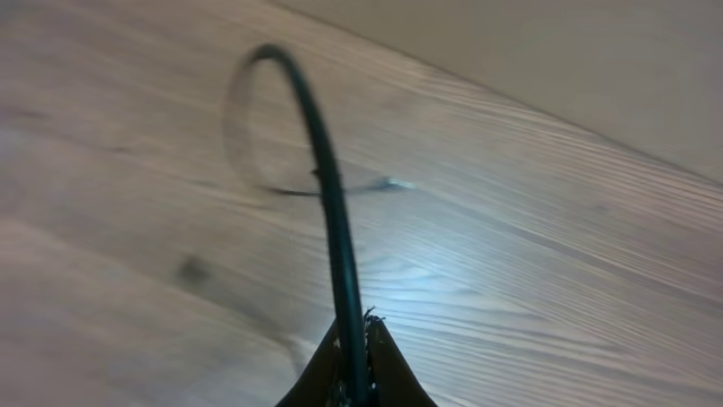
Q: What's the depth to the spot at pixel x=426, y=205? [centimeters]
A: approximately 45.5 cm
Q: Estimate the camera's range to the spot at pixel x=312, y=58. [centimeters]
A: approximately 48.3 cm
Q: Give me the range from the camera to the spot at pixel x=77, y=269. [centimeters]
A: approximately 40.3 cm
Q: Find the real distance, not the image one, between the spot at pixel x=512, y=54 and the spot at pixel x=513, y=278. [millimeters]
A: approximately 266 mm
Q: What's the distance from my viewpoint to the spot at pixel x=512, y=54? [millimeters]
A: approximately 427 mm
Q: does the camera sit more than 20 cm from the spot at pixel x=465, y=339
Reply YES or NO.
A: YES
